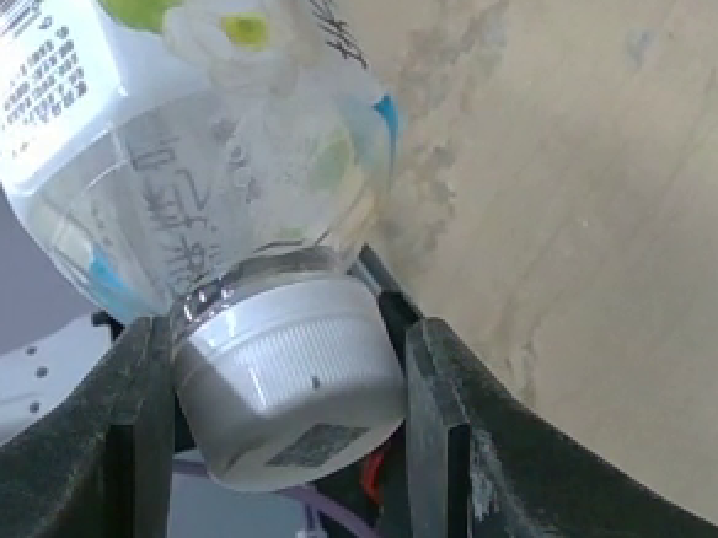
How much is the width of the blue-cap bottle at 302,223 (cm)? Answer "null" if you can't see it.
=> null
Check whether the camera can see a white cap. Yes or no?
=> Yes.
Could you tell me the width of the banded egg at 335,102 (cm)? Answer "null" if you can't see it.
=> null
